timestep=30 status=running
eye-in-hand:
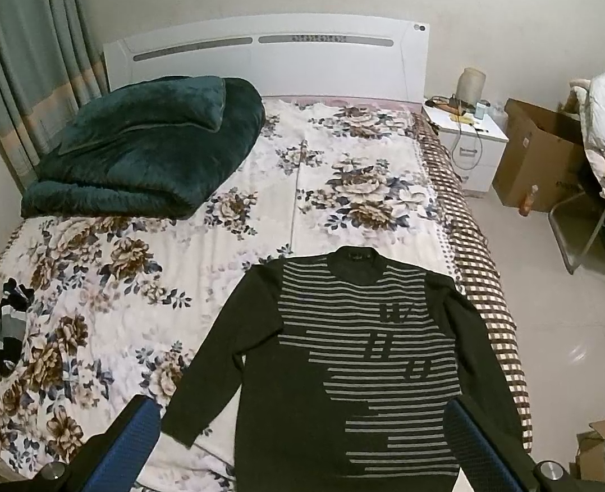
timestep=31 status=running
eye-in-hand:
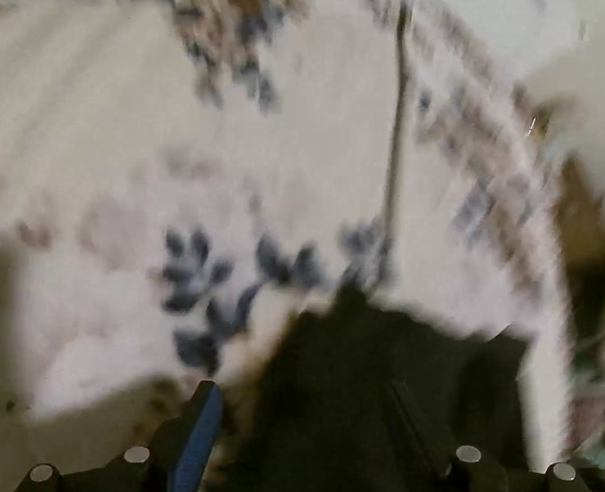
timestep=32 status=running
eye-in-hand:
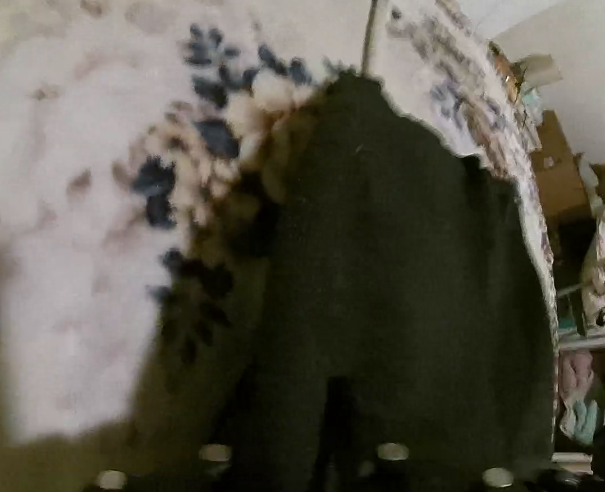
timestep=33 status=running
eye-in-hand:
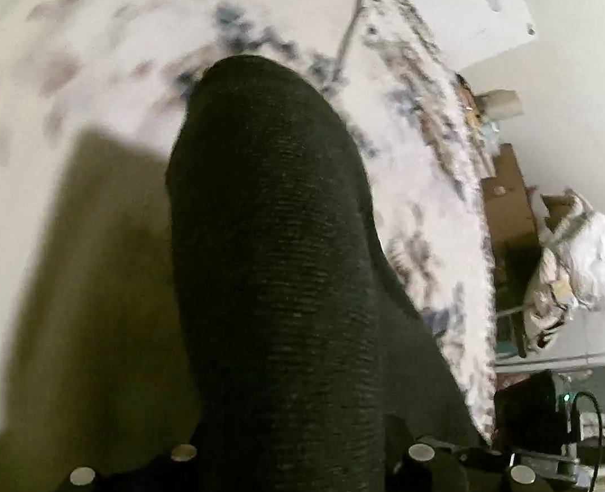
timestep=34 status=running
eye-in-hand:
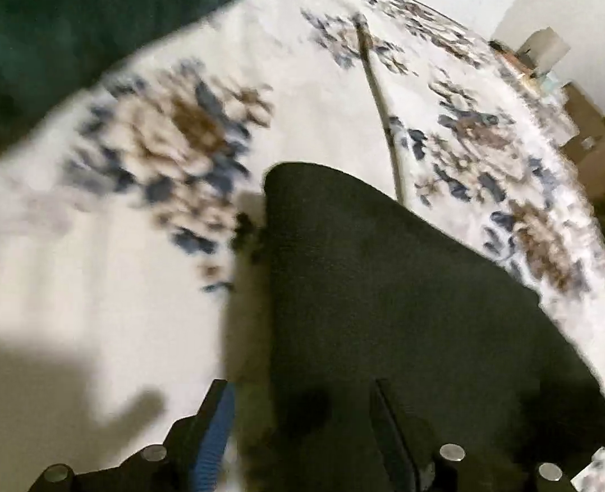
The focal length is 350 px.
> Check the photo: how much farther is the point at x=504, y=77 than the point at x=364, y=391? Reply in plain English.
It's 53.8 cm deeper.
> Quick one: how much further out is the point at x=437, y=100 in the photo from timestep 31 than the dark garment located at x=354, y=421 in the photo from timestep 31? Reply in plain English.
About 21.9 cm further away.
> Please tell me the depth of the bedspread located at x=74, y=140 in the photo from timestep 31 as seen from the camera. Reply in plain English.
I'd say 11.0 cm.
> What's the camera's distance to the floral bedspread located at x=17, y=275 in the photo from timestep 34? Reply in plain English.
Estimated at 15.0 cm.
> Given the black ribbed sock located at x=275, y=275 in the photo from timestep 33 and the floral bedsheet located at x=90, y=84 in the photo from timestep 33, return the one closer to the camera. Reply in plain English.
The black ribbed sock.
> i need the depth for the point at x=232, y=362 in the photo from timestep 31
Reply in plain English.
About 12.5 cm.
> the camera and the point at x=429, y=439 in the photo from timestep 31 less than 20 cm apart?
Yes
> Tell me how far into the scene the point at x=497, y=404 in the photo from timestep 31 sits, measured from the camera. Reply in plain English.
It's 18.3 cm away.
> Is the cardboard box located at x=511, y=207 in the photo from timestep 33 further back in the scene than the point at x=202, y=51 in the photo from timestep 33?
Yes
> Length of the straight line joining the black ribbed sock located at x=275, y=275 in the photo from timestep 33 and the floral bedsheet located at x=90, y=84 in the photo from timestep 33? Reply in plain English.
About 13.2 cm.
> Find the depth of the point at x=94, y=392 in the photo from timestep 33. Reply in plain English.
10.0 cm, roughly.
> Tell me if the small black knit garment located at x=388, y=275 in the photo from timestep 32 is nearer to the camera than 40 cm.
Yes
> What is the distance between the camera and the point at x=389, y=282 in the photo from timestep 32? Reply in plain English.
The depth is 16.9 cm.
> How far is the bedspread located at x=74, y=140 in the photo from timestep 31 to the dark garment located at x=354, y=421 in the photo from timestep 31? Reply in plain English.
Around 16.7 cm.
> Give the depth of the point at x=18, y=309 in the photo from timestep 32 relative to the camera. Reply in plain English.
The camera is 7.6 cm from the point at x=18, y=309 in the photo from timestep 32.
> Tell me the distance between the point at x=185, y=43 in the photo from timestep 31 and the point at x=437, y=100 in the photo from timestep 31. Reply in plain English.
~29.7 cm
